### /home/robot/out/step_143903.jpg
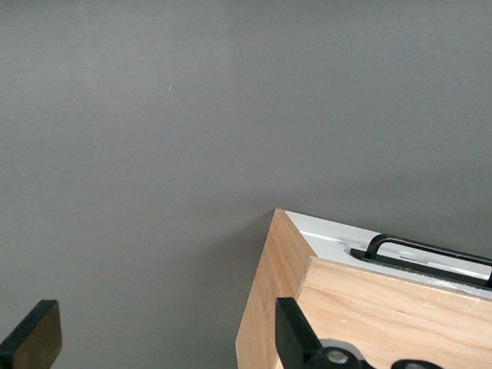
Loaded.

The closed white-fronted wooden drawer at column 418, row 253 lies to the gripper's right.
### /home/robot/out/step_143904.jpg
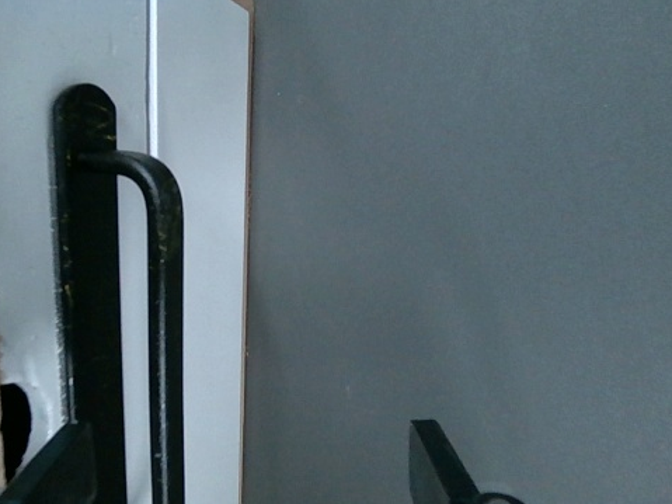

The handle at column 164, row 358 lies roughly 0.04m from the fingertips.
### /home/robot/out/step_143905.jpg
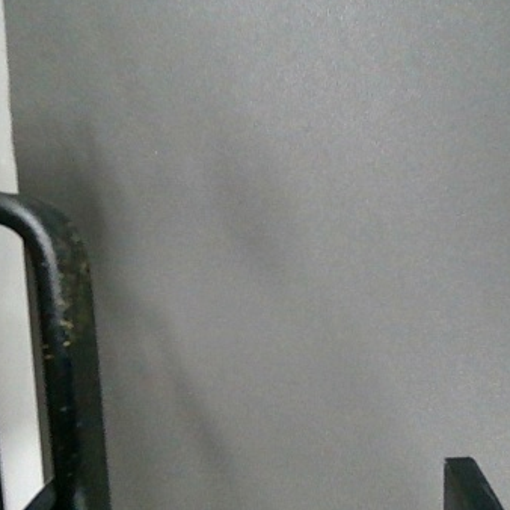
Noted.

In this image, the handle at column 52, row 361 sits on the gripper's left.
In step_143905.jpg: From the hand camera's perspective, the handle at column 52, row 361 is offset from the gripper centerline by 0.05m up.
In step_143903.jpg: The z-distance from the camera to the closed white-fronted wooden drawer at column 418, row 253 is 0.47m.
